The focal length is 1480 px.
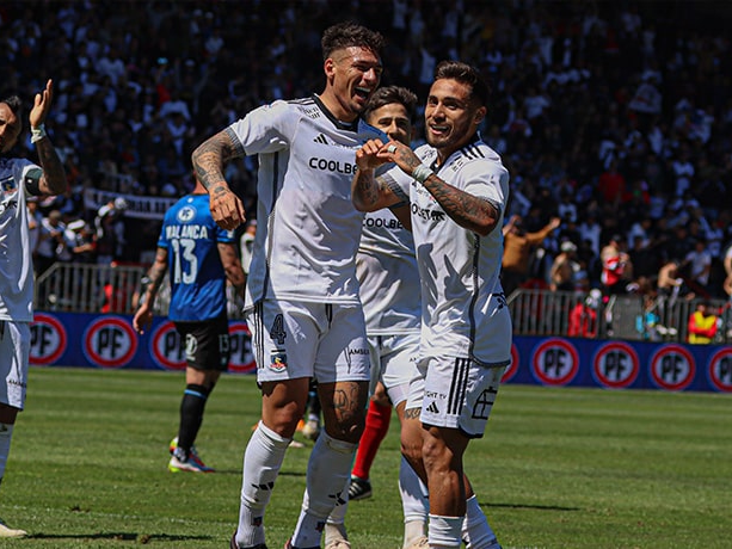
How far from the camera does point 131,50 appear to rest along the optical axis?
113 feet

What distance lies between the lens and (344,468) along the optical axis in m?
7.74

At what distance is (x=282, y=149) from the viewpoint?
764cm

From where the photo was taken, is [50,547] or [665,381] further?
[665,381]

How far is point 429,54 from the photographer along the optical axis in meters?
38.5

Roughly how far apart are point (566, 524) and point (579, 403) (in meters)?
14.3

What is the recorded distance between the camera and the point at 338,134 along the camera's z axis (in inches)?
304

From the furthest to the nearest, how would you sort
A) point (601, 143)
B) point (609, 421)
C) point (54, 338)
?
point (601, 143) → point (54, 338) → point (609, 421)

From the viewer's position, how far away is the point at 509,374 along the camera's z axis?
92.9 feet

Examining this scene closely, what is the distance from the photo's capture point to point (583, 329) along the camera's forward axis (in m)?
28.8

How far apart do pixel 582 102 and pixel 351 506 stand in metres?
30.3

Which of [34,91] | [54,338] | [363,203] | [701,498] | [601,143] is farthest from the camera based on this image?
[601,143]

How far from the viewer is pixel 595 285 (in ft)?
106

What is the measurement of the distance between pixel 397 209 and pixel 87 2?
2846 centimetres

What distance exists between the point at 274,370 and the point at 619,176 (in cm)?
3039

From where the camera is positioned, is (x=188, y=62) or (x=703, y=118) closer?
(x=188, y=62)

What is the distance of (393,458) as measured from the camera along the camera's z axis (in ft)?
47.4

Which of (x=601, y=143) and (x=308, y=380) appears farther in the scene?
(x=601, y=143)

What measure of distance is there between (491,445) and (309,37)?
23.0 meters

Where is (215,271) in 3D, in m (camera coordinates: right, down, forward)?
(-1.35, -0.03, 13.26)

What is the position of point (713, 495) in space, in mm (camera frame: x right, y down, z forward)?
(2922, 1863, 12519)

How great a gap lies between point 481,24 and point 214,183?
34.3 meters

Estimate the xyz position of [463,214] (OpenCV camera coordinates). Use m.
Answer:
(0.44, -0.27, 6.72)
